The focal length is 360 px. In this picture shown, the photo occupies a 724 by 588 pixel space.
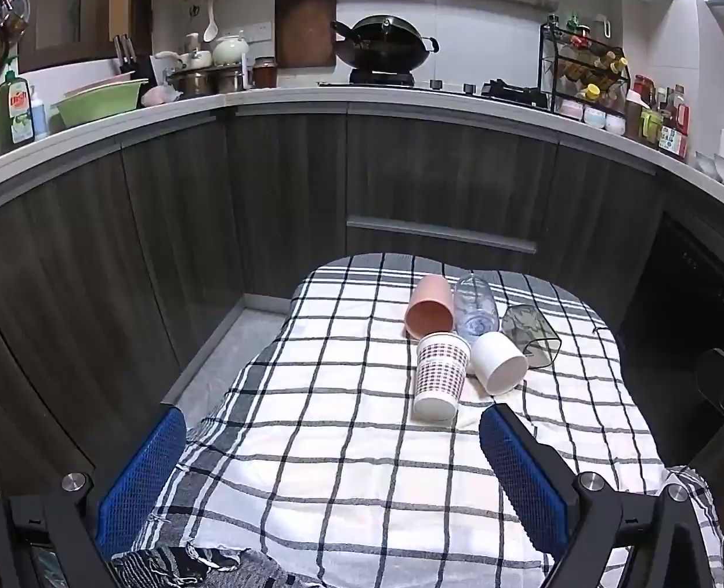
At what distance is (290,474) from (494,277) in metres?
0.555

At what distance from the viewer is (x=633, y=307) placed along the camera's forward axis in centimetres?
94.4

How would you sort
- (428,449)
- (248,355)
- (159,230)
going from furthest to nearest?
(248,355) > (159,230) > (428,449)

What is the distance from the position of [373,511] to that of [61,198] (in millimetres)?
696

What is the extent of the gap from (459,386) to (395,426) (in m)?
0.088

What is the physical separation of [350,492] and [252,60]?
1.551 meters

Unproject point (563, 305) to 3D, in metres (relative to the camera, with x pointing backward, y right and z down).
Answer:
(-0.630, 0.405, 0.021)

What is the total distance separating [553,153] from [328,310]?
0.773 meters

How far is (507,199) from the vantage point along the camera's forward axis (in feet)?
3.105

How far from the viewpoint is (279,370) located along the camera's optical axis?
1.517 ft

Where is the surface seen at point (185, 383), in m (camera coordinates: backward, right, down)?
(-0.973, -0.541, 0.274)

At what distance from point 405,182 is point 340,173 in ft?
0.628

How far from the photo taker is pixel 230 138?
98.8 cm

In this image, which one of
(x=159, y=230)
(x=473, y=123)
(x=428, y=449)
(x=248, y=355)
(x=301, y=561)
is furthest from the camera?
(x=248, y=355)

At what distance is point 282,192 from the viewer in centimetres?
106.7

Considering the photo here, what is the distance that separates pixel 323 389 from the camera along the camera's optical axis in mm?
437

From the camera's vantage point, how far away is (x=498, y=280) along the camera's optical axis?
0.693m

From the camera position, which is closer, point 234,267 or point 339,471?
point 339,471

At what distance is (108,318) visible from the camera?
62.7 cm

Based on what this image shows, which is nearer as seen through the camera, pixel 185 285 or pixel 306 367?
pixel 306 367

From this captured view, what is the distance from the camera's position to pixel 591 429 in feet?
1.258

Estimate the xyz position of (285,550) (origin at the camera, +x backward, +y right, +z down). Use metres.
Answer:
(-0.257, -0.065, 0.234)

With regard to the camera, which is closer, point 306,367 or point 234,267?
point 306,367
